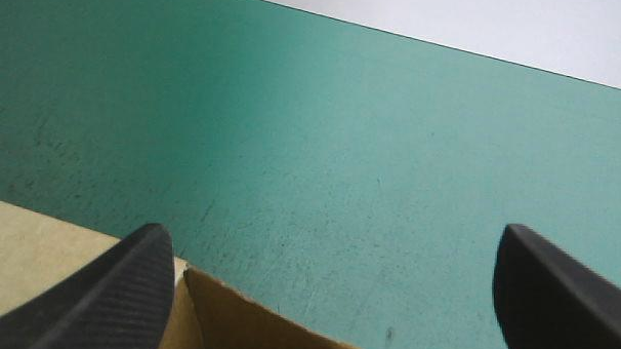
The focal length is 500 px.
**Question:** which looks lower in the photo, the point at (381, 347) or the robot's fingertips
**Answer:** the point at (381, 347)

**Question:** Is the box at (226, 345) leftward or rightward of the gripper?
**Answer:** left

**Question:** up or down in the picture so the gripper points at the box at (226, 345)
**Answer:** down

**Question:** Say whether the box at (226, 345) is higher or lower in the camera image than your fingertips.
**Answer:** lower

